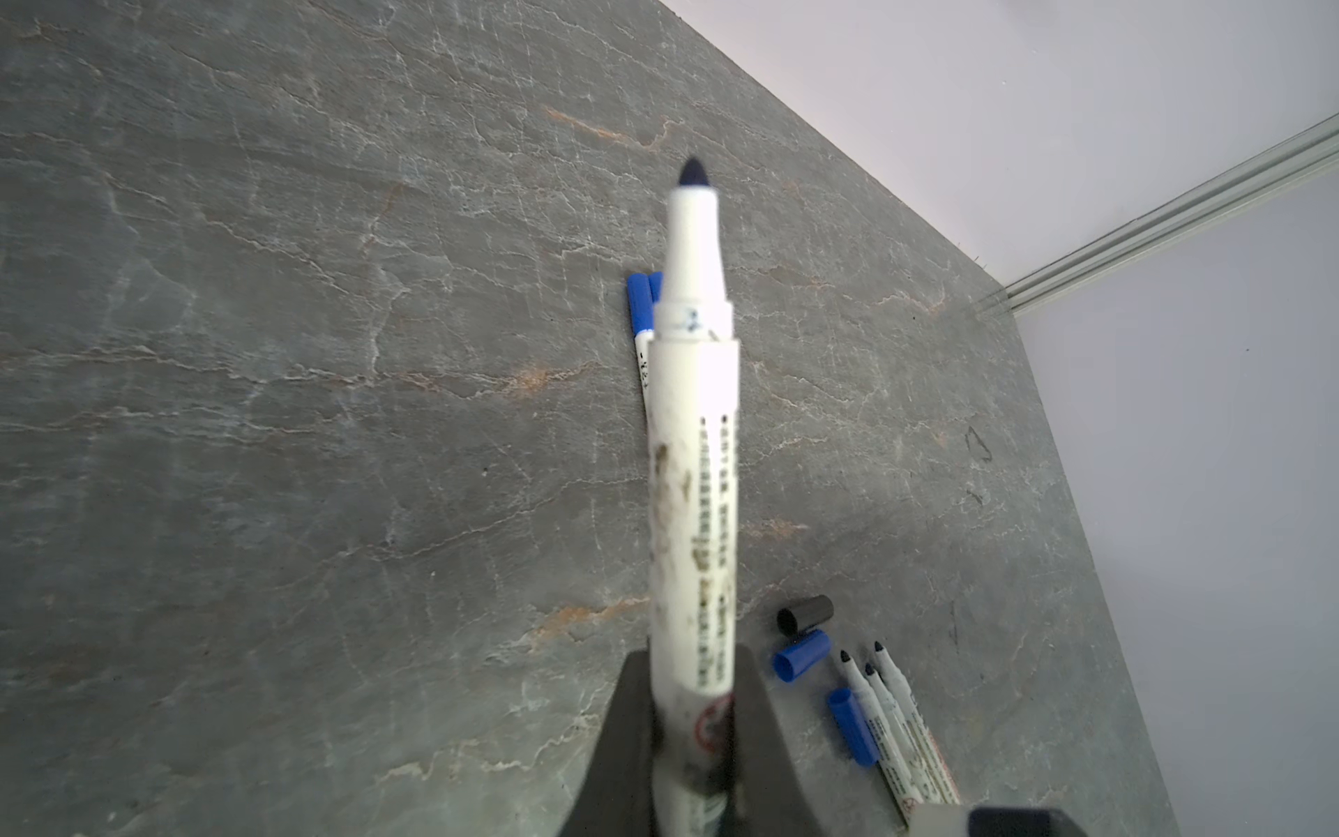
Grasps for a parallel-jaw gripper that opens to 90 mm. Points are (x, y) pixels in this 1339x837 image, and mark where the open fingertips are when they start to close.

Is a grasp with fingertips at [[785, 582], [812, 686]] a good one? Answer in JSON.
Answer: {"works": true}

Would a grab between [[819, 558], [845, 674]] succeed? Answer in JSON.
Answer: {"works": false, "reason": "slips"}

